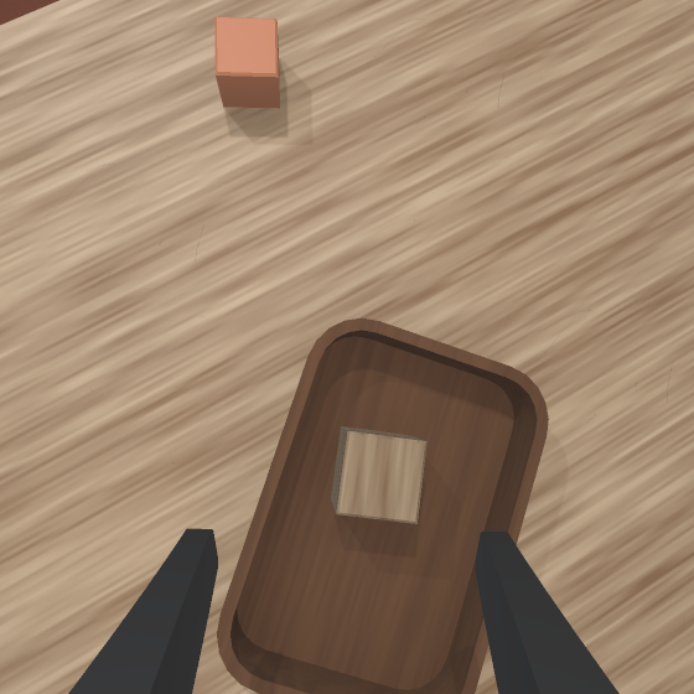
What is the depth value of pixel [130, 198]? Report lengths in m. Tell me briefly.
Measured from the camera, pixel [130, 198] is 0.234 m away.
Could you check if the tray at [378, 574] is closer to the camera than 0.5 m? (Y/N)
Y
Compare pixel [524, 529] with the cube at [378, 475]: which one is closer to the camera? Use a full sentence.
Out of pixel [524, 529] and the cube at [378, 475], closest to the camera is the cube at [378, 475].
